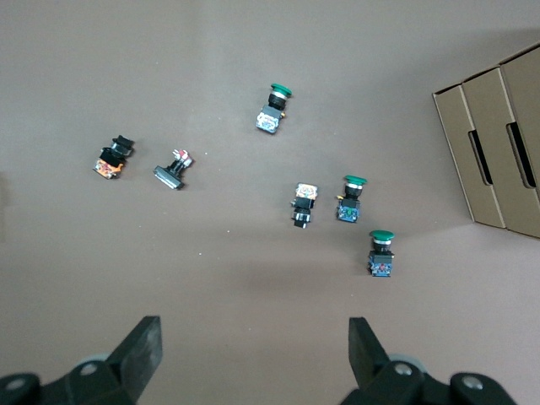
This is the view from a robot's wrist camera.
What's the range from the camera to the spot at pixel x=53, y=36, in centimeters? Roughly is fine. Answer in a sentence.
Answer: From the viewpoint of this photo, the spot at pixel x=53, y=36 is 56 cm away.
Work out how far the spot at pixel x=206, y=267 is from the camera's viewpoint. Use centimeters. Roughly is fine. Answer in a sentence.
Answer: The spot at pixel x=206, y=267 has a depth from the camera of 60 cm.
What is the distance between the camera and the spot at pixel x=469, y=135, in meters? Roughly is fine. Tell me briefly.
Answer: The spot at pixel x=469, y=135 sits 0.50 m from the camera.
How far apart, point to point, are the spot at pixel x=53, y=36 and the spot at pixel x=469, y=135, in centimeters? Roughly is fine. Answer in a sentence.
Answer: The vector from the spot at pixel x=53, y=36 to the spot at pixel x=469, y=135 has a length of 71 cm.
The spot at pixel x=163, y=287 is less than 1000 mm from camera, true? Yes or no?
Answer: yes
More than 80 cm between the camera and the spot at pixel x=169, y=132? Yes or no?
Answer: no
